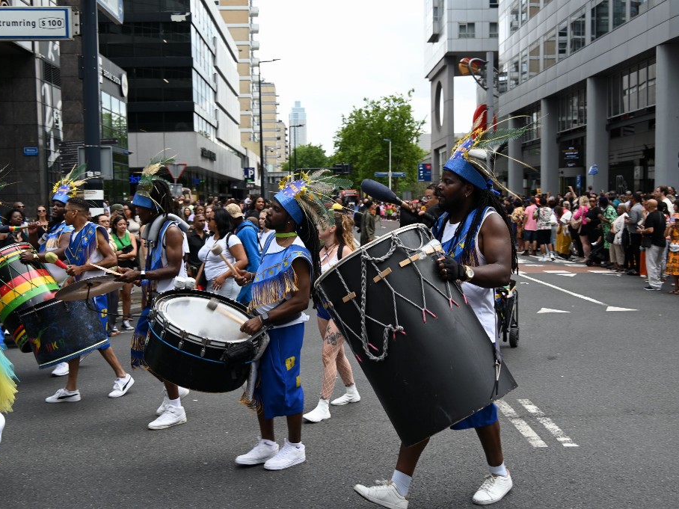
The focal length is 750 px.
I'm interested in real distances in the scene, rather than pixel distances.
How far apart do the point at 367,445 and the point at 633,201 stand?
13.9 metres

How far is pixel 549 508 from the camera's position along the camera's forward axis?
4.07m

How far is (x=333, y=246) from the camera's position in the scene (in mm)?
6586

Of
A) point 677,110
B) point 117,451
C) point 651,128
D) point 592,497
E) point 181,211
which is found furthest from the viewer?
point 651,128

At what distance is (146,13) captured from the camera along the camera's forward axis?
4611 centimetres

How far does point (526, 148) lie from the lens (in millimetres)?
52772

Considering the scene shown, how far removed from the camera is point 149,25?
4661 cm

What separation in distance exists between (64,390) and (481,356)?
453 centimetres

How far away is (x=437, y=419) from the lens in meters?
3.49

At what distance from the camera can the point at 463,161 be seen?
4073mm

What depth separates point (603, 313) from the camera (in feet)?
37.6

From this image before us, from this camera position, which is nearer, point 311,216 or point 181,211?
point 311,216

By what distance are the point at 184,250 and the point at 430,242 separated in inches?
130

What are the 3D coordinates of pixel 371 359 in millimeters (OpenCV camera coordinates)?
(153, 509, 3604)

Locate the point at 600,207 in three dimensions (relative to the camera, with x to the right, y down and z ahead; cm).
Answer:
(696, -126, 1997)

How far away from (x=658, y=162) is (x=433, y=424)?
2738 centimetres

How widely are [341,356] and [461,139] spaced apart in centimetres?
267

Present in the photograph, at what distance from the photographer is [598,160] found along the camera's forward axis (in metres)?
36.3

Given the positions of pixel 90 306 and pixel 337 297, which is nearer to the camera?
pixel 337 297

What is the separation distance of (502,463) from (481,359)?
0.91 metres

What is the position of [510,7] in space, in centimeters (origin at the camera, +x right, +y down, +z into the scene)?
(1163, -1680, 5086)

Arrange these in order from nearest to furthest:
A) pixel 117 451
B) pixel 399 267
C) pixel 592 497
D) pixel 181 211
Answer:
pixel 399 267 < pixel 592 497 < pixel 117 451 < pixel 181 211

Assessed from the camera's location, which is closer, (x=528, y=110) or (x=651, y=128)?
(x=651, y=128)
